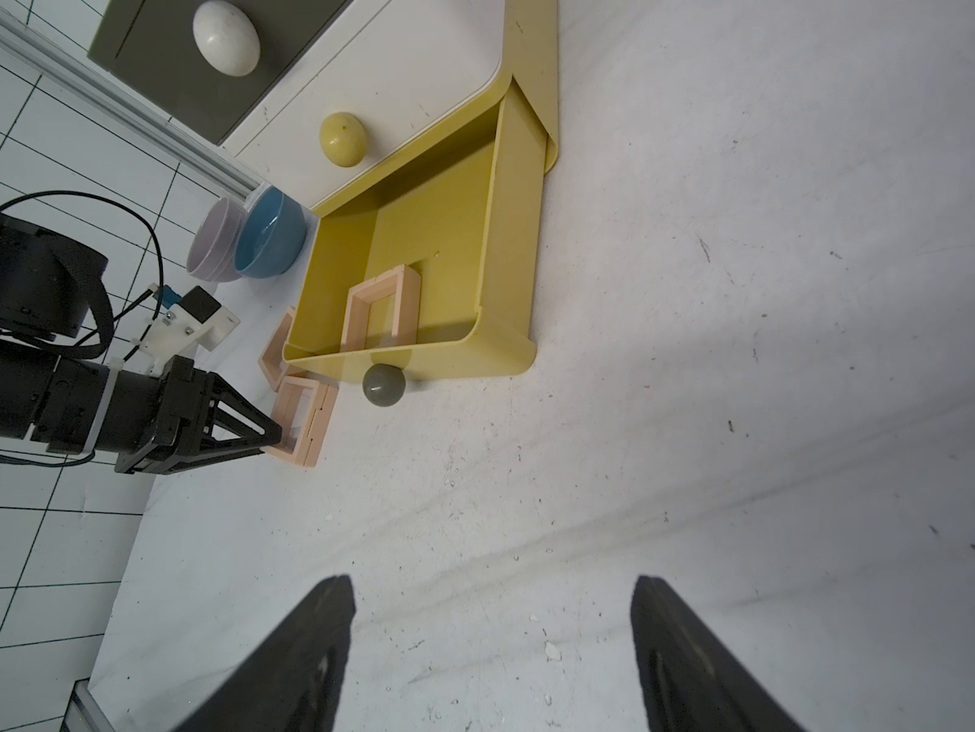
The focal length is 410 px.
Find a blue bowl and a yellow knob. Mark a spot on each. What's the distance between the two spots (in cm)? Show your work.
Blue bowl: at (281, 224), depth ≈ 48.0 cm
Yellow knob: at (342, 130), depth ≈ 24.8 cm
Gap in the image plane ≈ 15.7 cm
Depth gap = 48.0 - 24.8 = 23.2 cm
Distance = √(gap in the image plane² + depth gap²) = √(15.7² + 23.2²) = 28.0 cm
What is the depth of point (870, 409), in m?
0.156
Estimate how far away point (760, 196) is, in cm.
20.3
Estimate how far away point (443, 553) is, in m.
0.250
